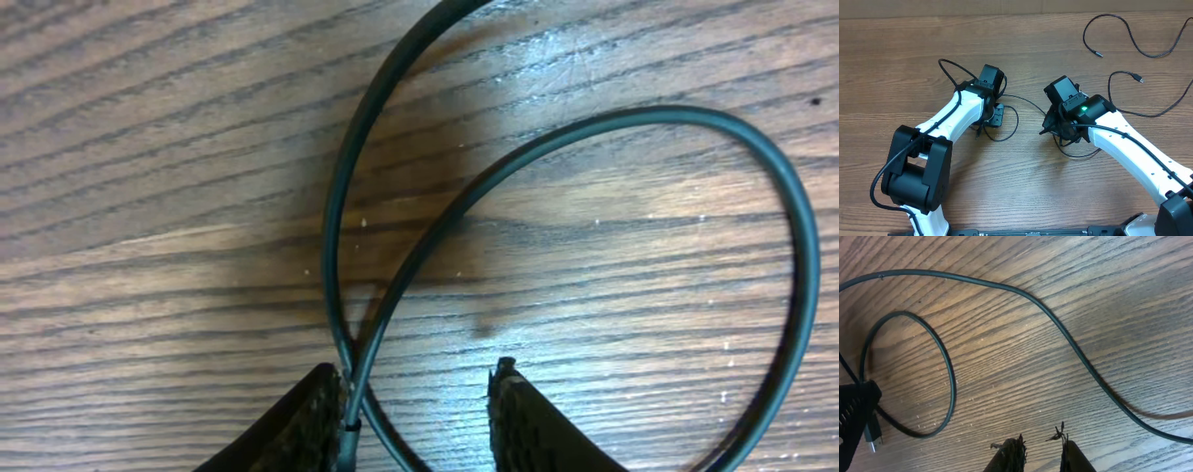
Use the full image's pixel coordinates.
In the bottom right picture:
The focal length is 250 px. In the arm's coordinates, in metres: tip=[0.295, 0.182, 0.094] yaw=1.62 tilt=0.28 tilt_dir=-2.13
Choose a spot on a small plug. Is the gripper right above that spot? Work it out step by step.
Small plug: at (872, 438)
Spot straight below the gripper: (1076, 372)
Error right in the picture ≈ -0.205 m
Error up in the picture ≈ -0.084 m
Picture right, in the arm's axes = (cos(yaw), sin(yaw)) = (cos(1.62), sin(1.62)) = (-0.049, 0.999)
Picture up, in the arm's axes = (-sin(yaw), cos(yaw)) = (-0.999, -0.049)
Move = error right × picture right + error up × picture up = -0.205 × (-0.049, 0.999) + (-0.084) × (-0.999, -0.049) = (0.094, -0.201) m
New position = tip + move = (0.295, 0.182) + (0.094, -0.201) = (0.389, -0.019) m
Length of the move = √(0.094² + (-0.201)²) = 0.222 m
Lined up (within 0.02 m)? 0.222 ≥ 0.02, so no
